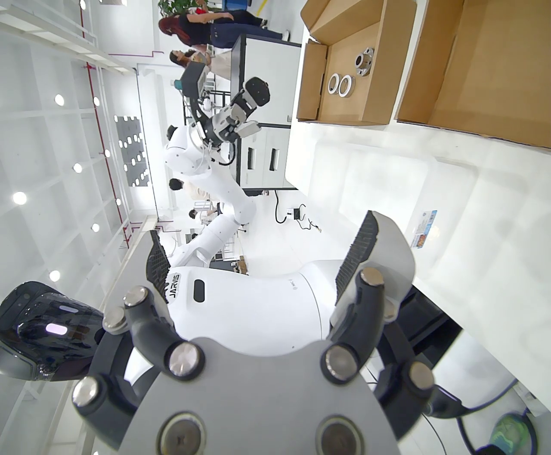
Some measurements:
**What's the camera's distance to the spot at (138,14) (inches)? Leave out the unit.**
162.1

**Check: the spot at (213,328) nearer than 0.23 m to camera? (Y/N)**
N

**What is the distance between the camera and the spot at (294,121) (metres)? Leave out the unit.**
0.808

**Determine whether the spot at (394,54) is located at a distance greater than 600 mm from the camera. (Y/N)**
N

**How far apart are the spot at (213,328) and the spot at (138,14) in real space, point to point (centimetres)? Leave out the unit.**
648.1

